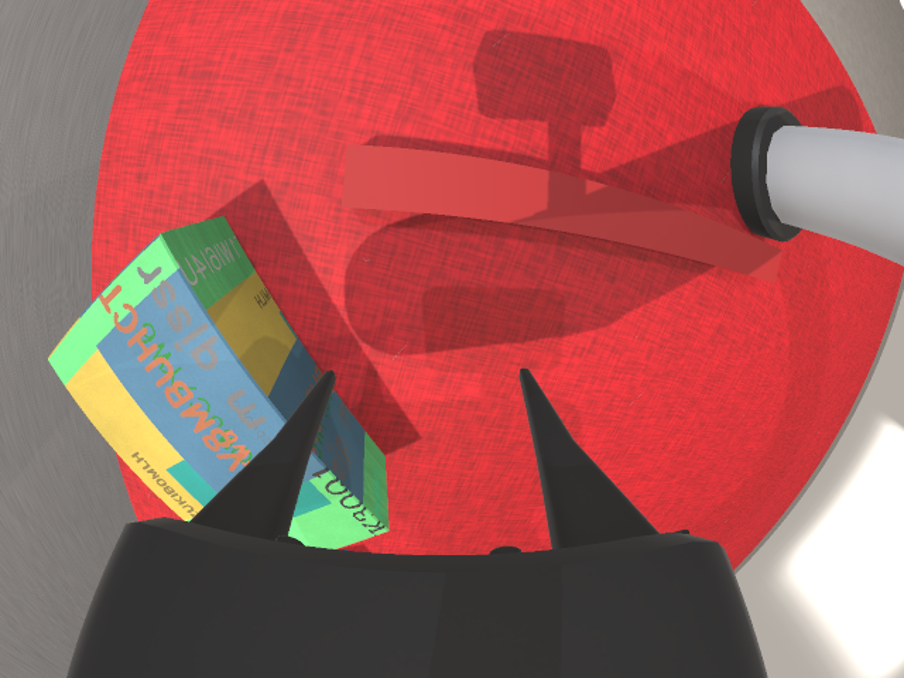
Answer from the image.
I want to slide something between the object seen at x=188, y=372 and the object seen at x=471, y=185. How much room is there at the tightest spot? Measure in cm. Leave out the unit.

5.0

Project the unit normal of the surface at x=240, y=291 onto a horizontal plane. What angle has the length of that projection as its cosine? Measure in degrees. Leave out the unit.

0

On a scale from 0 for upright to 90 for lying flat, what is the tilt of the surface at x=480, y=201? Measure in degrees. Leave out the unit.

90

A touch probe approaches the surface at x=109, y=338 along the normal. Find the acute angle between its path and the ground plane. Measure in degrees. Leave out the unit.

90

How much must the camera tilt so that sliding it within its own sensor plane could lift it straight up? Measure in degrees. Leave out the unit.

64

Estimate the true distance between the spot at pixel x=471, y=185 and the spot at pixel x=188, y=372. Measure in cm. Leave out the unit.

11.8

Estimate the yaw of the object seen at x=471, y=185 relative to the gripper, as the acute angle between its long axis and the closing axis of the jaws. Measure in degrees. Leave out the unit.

8

